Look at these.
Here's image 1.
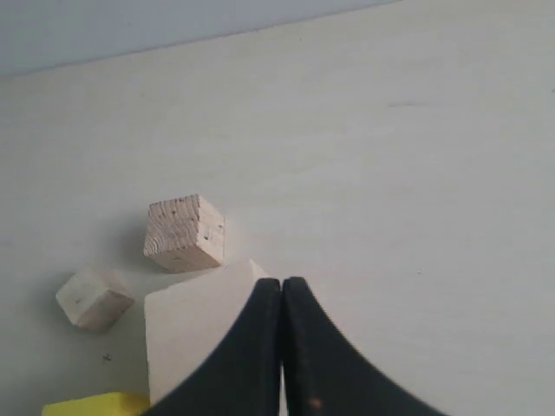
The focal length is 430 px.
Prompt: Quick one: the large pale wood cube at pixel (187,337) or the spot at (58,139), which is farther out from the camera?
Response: That's the spot at (58,139).

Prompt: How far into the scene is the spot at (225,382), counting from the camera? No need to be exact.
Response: Somewhere near 70 millimetres.

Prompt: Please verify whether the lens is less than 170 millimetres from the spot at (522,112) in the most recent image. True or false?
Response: false

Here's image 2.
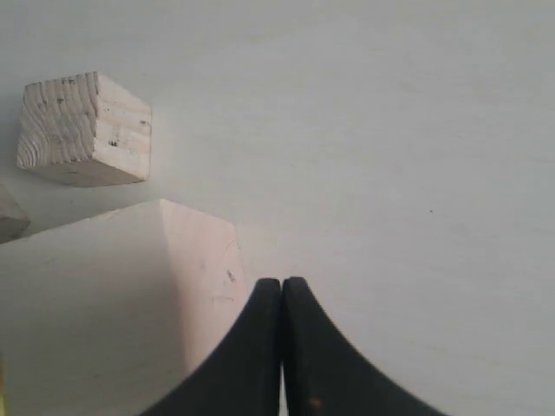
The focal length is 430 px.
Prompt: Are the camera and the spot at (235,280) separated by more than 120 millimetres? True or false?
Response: true

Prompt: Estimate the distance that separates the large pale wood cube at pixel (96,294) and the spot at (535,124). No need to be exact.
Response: Approximately 214 millimetres.

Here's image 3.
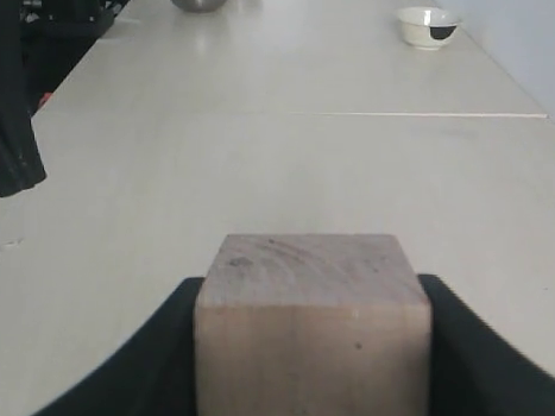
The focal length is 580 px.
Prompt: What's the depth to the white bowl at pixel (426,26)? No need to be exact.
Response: I'd say 1016 millimetres.

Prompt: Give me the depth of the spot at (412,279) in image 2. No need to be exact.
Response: That's 211 millimetres.

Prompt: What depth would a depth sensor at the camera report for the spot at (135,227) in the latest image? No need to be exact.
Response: 592 millimetres.

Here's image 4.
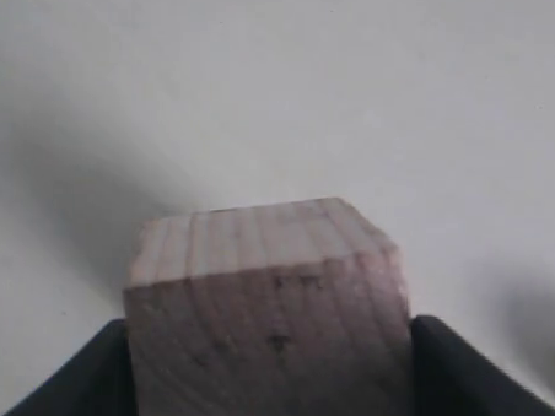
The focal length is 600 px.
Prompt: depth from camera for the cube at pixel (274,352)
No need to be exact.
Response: 102 millimetres, roughly.

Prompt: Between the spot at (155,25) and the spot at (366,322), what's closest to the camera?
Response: It's the spot at (366,322).

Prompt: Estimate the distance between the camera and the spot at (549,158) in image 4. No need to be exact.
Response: Depth: 387 millimetres.

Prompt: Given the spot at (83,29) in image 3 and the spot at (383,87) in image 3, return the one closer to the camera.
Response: The spot at (383,87) in image 3, by the look of it.

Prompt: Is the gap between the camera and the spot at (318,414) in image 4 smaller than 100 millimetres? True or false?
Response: true

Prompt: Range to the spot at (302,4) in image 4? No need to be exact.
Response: It's roughly 418 millimetres from the lens.

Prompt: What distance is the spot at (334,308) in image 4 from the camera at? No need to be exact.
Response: Somewhere near 103 millimetres.

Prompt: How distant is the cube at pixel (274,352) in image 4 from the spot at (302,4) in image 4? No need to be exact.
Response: My estimate is 357 millimetres.

